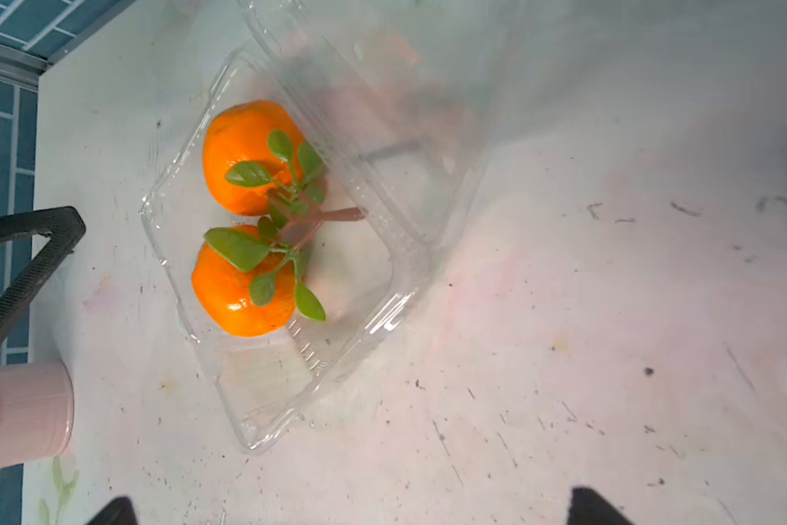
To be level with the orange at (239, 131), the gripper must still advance 18.6 cm.
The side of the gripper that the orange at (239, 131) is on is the left.
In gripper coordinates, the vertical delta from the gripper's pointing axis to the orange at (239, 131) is 2.7 cm up.
